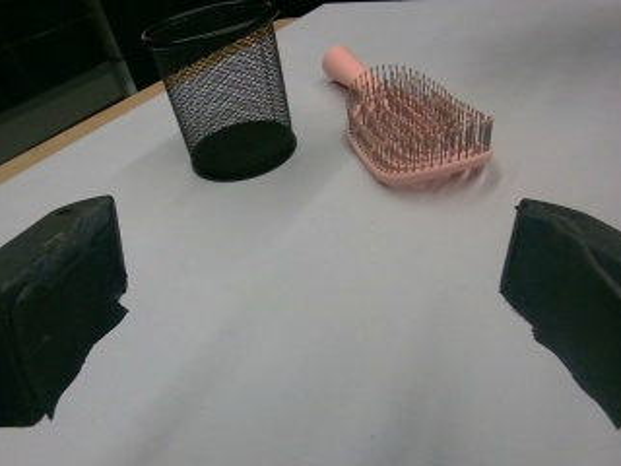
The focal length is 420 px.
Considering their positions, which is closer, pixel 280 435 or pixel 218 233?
pixel 280 435

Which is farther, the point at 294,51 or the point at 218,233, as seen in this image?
the point at 294,51

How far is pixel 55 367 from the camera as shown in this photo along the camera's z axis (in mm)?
70

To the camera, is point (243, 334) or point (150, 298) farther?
point (150, 298)

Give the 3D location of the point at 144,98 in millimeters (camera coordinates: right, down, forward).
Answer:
(-207, -168, 513)

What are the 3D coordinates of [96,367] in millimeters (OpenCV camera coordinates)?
(-100, 63, 189)

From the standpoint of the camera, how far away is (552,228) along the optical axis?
8.1cm

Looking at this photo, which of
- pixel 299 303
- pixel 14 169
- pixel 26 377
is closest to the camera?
pixel 26 377

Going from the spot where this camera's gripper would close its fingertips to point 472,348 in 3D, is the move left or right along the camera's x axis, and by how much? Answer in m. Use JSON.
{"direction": "right", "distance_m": 0.062}

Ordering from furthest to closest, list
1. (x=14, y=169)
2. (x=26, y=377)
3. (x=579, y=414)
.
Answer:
(x=14, y=169), (x=579, y=414), (x=26, y=377)

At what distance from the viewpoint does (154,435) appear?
0.526 ft

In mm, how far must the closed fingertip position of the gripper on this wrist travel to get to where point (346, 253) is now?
116

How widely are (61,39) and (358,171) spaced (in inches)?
68.20

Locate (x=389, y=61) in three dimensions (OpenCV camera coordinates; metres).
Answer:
(0.080, -0.177, 0.438)

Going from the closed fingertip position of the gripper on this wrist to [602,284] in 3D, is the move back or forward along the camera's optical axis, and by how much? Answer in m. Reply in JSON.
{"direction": "back", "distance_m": 0.042}

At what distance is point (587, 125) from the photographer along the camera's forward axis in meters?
0.291

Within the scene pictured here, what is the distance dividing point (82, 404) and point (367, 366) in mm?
123

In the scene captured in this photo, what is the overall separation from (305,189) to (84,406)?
17.5 centimetres

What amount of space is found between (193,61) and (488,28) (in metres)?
0.369

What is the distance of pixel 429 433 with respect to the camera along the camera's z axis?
0.149m

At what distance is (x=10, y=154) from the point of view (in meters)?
1.495

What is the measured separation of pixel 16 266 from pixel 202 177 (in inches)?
9.98

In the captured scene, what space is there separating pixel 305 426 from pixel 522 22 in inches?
19.61

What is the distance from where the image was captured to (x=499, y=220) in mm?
229

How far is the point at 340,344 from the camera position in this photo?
18.2 centimetres

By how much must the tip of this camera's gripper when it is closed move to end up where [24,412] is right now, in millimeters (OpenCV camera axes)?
(-49, 27, -48)

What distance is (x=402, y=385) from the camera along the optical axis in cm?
16.4
